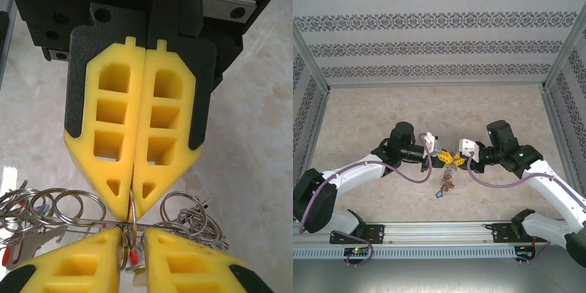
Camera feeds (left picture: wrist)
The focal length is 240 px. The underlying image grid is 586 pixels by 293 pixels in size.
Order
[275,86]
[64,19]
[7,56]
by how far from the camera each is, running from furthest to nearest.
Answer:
1. [275,86]
2. [7,56]
3. [64,19]

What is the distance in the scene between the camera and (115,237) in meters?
0.08

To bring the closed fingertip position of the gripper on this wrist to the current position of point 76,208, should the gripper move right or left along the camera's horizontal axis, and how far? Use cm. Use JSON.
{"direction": "left", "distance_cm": 8.3}

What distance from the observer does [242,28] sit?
11.5 cm

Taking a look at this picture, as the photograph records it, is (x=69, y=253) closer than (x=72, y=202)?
Yes

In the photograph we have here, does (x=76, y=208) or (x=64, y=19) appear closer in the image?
(x=64, y=19)

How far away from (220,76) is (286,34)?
1.928 ft

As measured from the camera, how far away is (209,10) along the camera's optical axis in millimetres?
103

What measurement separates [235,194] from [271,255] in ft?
0.28

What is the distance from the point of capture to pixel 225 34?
0.12 metres

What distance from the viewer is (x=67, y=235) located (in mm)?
277

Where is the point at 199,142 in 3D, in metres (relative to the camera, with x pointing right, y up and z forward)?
(0.019, 0.001, 0.089)

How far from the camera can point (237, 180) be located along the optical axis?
0.36 m

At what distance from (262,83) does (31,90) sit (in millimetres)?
424

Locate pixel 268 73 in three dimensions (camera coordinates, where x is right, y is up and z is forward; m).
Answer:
(0.246, 0.148, 0.500)

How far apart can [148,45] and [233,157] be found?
0.33 m

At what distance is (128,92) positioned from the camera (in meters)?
0.08

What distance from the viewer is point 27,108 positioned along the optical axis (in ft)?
1.17

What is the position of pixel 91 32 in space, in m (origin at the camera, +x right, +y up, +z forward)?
(-0.019, 0.039, 0.081)

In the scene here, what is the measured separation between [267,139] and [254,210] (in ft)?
0.43

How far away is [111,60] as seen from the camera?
0.267 ft

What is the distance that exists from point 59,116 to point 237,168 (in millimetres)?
281

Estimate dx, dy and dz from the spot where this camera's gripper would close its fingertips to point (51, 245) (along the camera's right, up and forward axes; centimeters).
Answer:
(-10.4, -7.8, 17.5)

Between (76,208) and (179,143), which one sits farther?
(76,208)

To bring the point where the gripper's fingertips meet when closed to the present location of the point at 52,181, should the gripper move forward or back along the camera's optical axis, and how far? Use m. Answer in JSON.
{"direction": "forward", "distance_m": 0.213}

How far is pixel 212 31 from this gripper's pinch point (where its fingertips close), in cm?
10.1

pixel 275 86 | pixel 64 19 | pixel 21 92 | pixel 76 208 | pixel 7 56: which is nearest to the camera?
pixel 64 19
